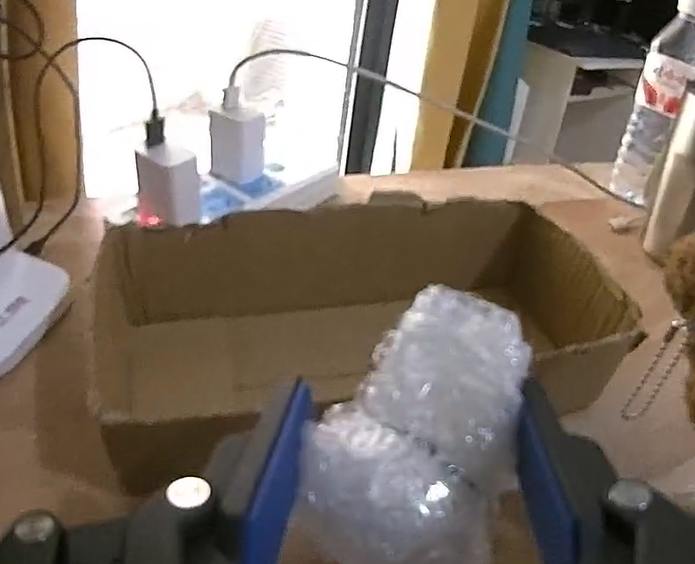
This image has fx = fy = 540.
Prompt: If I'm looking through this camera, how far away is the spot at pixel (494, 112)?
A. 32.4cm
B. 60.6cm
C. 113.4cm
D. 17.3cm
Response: C

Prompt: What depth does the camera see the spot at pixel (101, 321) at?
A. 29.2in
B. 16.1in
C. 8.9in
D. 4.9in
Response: C

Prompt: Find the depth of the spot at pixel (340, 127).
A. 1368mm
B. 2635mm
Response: A

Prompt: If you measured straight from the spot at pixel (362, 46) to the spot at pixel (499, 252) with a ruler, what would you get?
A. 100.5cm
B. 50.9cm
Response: A

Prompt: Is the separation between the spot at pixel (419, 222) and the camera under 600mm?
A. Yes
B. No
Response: A

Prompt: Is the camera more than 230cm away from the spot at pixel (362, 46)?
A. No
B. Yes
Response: A

